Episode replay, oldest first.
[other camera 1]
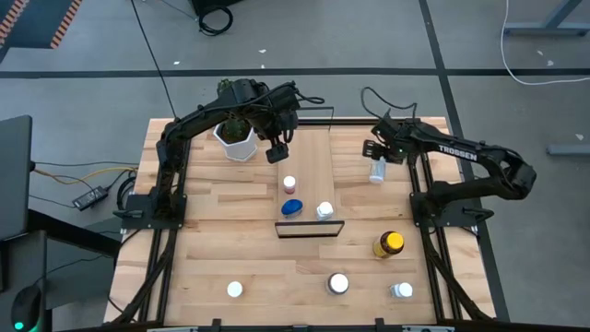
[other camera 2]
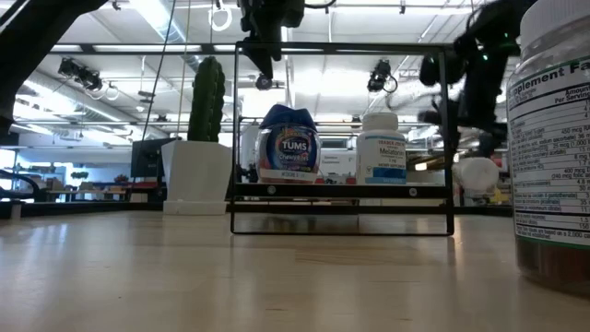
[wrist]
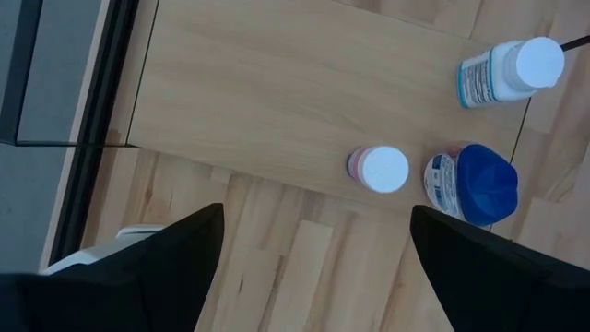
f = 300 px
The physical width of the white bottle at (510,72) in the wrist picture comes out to 5.0 cm.
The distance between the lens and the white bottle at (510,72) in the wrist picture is 23.9 cm.
